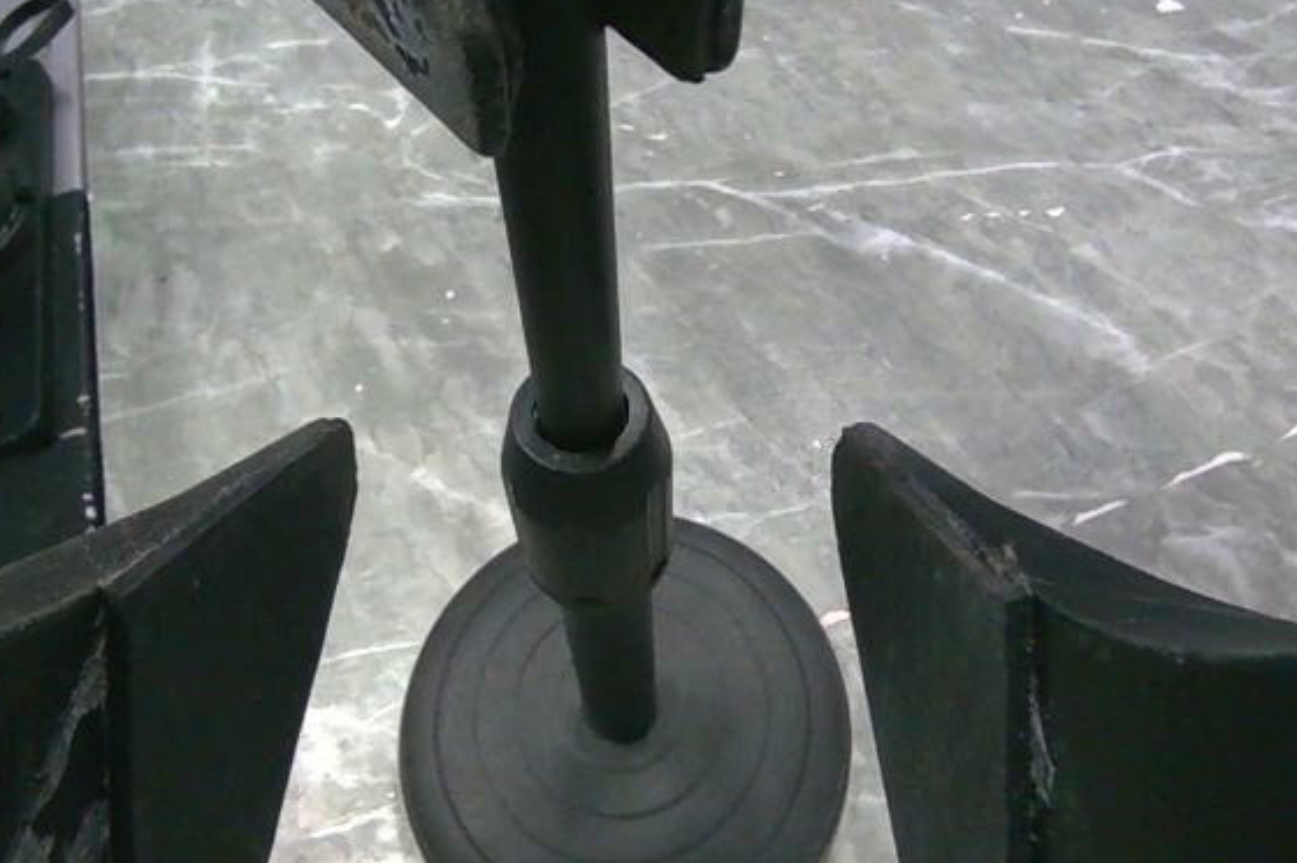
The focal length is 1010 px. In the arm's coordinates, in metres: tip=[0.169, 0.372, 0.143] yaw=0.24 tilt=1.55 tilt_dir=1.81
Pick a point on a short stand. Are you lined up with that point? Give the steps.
Short stand: pixel (625, 713)
Going straight down, the gripper lands at: (594, 446)
Gap right in the image ≈ -0.003 m
Gap up in the image ≈ -0.007 m
Image right, in the arm's axes = (cos(yaw), sin(yaw)) = (cos(0.24), sin(0.24)) = (0.971, 0.238)
Image up, in the arm's axes = (-sin(yaw), cos(yaw)) = (-0.238, 0.971)
Move = gap right × image right + gap up × image up = -0.003 × (0.971, 0.238) + (-0.007) × (-0.238, 0.971) = (-0.001, -0.008) m
Goal = tip + move = (0.169, 0.372) + (-0.001, -0.008) = (0.168, 0.364) m
Distance to move = √((-0.001)² + (-0.008)²) = 0.008 m
Lined up (within 0.02 m)? 0.008 < 0.02, so yes
